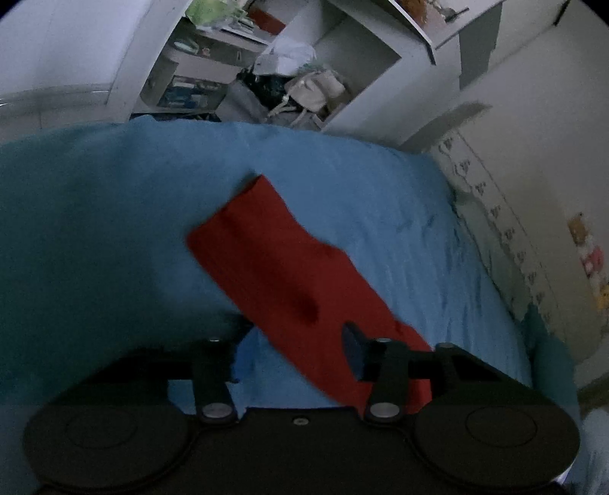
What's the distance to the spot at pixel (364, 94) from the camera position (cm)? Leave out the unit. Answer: 71.3
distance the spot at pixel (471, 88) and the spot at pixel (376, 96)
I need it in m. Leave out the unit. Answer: 1.194
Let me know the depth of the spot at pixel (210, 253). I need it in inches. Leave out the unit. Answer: 6.2
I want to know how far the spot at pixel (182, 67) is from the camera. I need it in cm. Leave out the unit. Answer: 59.6
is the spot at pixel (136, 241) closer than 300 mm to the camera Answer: yes
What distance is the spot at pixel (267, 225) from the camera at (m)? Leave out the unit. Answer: 0.188
